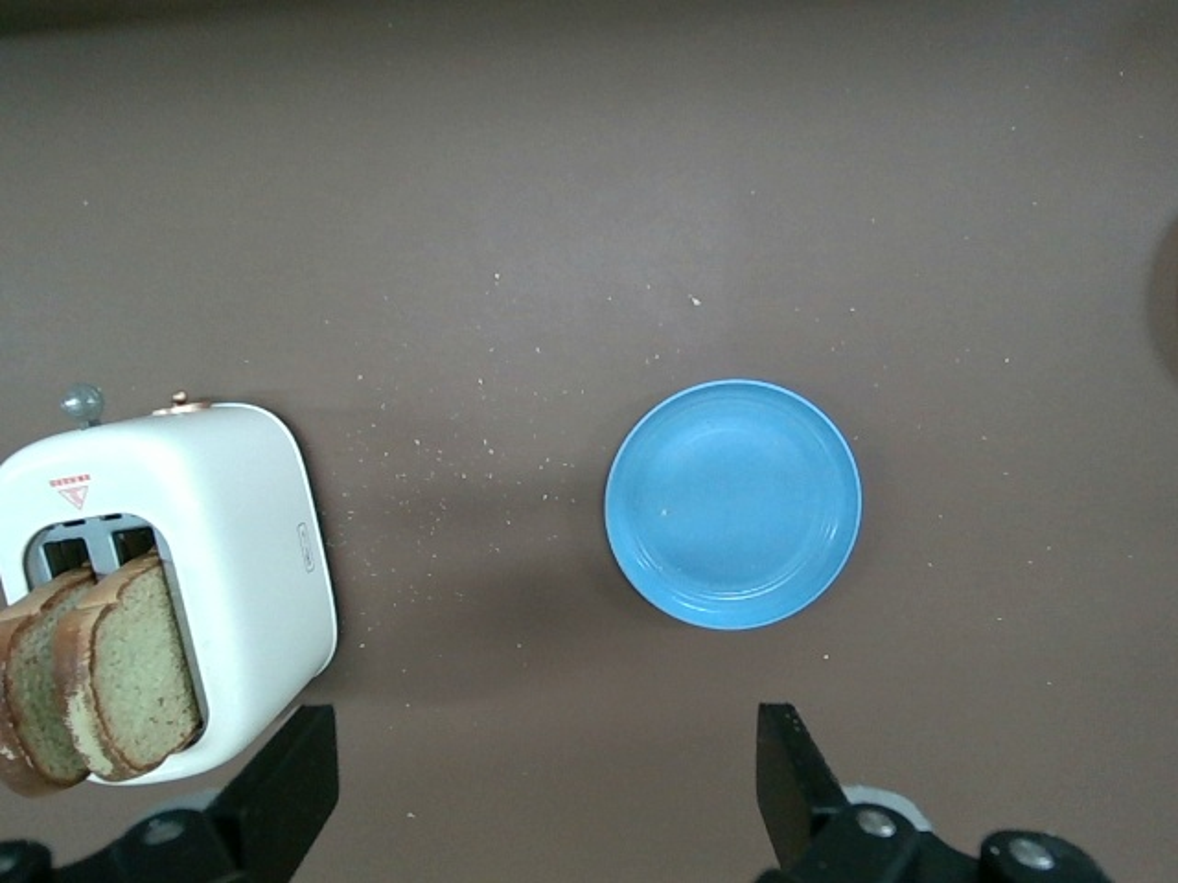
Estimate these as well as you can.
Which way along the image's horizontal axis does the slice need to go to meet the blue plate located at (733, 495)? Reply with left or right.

right

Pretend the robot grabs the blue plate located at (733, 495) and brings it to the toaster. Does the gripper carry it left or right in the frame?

left

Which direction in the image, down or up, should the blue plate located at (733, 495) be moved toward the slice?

down

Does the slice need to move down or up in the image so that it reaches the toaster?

up

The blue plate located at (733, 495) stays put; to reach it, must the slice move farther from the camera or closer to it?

farther

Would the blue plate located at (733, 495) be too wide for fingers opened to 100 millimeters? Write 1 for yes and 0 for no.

1

